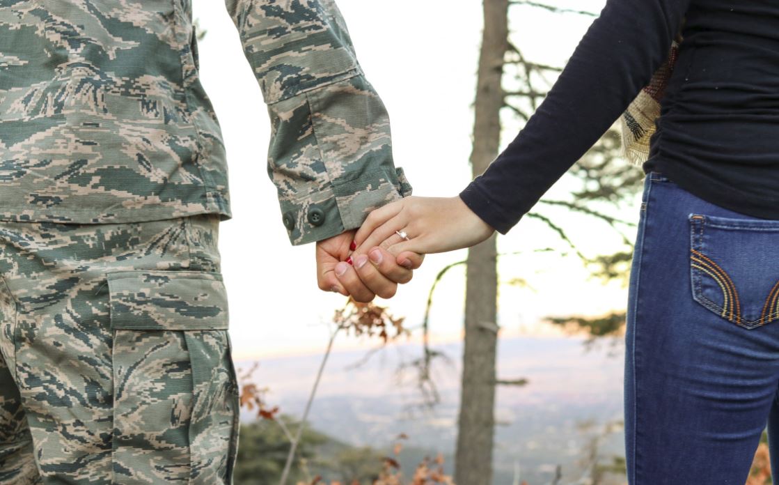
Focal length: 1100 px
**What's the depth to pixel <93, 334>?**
It's 1.53 m away.

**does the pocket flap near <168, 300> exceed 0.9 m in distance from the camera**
yes

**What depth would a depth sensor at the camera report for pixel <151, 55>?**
Maybe 1.60 m.

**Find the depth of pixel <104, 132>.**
The depth is 1.57 m.

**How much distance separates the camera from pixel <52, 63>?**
I'd say 1.58 m.

